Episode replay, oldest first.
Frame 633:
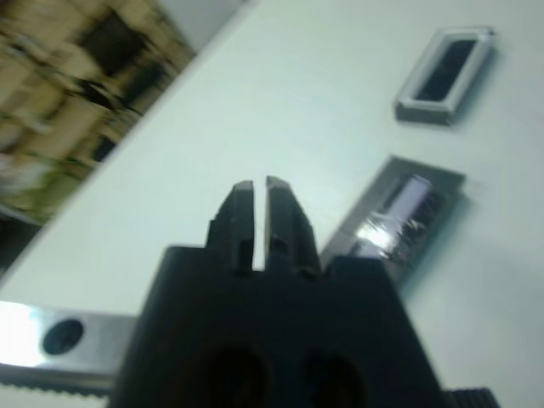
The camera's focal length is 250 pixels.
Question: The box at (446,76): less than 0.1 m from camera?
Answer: no

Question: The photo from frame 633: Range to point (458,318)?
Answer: approx. 0.154 m

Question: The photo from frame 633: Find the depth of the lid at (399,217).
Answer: approx. 0.174 m

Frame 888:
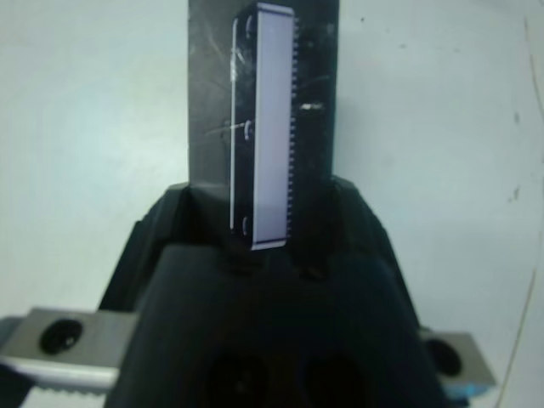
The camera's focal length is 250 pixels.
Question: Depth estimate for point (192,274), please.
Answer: approx. 0.053 m

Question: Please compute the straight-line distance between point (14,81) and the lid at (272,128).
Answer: approx. 0.190 m

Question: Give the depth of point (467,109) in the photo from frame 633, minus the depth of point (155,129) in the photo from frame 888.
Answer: 0.057 m

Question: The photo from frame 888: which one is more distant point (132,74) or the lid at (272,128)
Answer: point (132,74)

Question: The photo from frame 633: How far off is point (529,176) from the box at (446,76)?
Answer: approx. 0.109 m

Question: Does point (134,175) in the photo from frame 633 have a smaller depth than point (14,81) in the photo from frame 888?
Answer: no

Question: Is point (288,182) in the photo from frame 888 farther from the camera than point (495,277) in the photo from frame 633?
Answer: no

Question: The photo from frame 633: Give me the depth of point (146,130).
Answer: approx. 0.561 m

